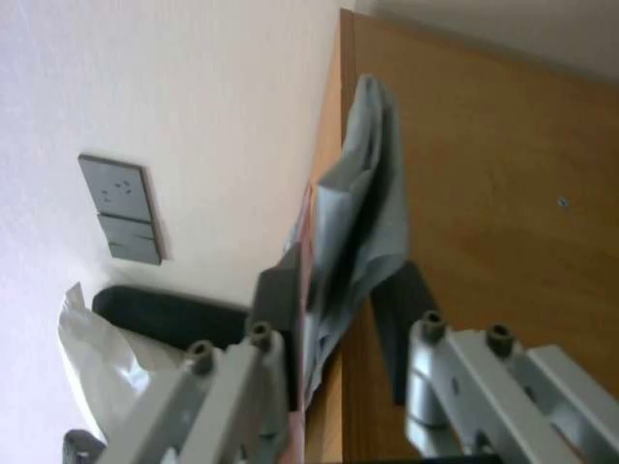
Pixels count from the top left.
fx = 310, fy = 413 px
Relative to pixel (356, 42), pixel (56, 21) is further back by 55mm.
In this image, the depth of pixel (416, 163) is roughly 196mm.
From the viewpoint of this photo, pixel (575, 136) is 255mm away.
The vector from pixel (116, 336) to pixel (356, 42) has a length of 593mm.
Pixel (324, 44) sits 314mm from the camera.
